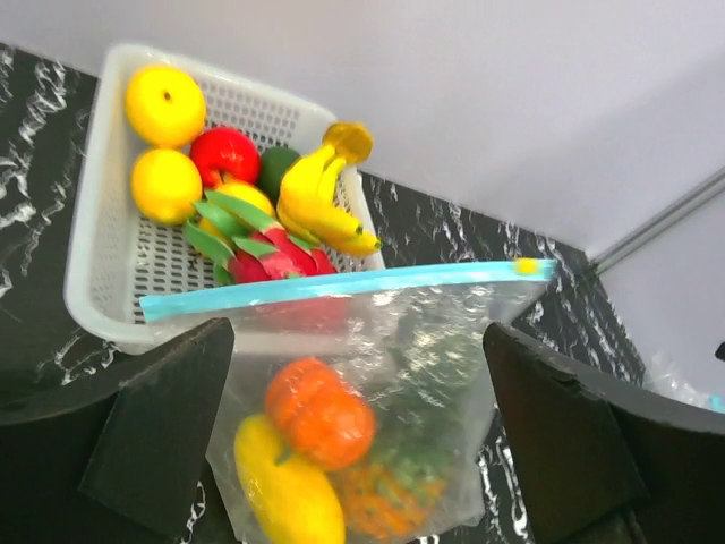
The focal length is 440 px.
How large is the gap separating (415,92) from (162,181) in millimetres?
373

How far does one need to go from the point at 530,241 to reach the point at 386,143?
0.376 m

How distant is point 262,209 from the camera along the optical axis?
0.450m

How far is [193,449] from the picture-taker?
11.6 cm

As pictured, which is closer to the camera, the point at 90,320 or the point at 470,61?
the point at 90,320

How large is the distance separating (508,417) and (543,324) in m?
0.647

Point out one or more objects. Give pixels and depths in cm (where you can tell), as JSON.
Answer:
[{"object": "food", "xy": [321, 414], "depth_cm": 29.6}, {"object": "zipper", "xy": [340, 283]}]

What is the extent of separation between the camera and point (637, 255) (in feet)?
3.080

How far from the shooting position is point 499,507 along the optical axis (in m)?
0.476

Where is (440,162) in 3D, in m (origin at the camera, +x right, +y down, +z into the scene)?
(0.126, -0.188, 0.733)

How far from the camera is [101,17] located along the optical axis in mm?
503

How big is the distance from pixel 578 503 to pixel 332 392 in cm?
23.0

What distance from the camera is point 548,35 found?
57.7cm

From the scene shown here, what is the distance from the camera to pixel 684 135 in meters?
0.740

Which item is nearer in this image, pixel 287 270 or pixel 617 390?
pixel 617 390

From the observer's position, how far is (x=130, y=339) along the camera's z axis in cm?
28.4

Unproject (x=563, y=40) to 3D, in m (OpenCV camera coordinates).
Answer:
(0.266, -0.315, 0.583)

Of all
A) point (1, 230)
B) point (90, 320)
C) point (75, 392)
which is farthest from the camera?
point (1, 230)
